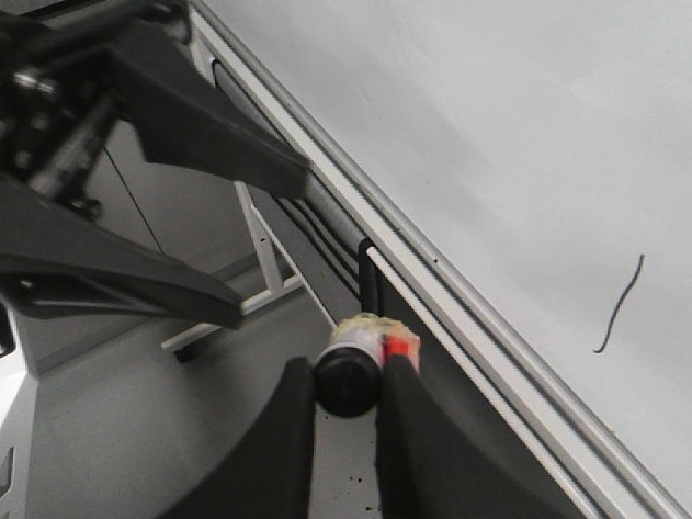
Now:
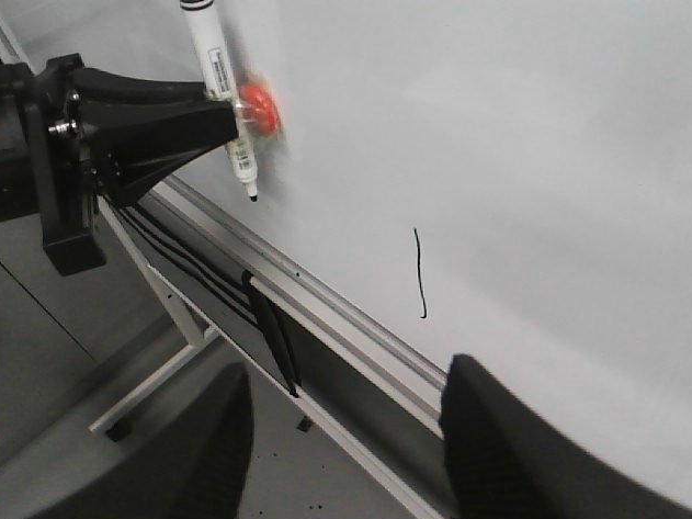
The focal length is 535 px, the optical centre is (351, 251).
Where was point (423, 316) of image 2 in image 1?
[598, 350]
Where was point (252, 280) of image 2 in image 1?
[370, 249]
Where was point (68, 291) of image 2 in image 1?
[171, 212]
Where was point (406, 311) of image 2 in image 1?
[573, 337]
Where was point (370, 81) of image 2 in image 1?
[669, 67]
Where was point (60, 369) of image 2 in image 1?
hidden
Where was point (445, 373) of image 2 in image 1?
[596, 416]
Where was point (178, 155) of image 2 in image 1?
moved
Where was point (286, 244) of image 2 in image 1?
[436, 226]
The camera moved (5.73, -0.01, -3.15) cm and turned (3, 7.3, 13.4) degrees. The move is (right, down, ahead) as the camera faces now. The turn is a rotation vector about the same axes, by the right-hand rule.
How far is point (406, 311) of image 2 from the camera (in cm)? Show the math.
Same point in image 1: (573, 337)
Lens distortion: small
With the camera's turn undone = (573, 337) rotated by (-3, -7.3, -13.4) degrees = (515, 317)
Shift in x = 515 - 406 = 109 px
Pixels from centre = 515 - 351 = 164 px
Depth = (focal length * move right - pixels from centre * move ahead) / shift = (535 * 5.73 - 164 * (-3.15)) / 109 = (3065.55 - (-516.6)) / 109 = 3582.15 / 109 = 32.9 cm
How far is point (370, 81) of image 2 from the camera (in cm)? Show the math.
Same point in image 1: (669, 67)
Lens distortion: small
With the camera's turn undone = (669, 67) rotated by (-3, -7.3, -13.4) degrees = (536, 52)
Shift in x = 536 - 370 = 166 px
Pixels from centre = 536 - 351 = 185 px
Depth = (focal length * move right - pixels from centre * move ahead) / shift = (535 * 5.73 - 185 * (-3.15)) / 166 = (3065.55 - (-582.75)) / 166 = 3648.3 / 166 = 22.0 cm
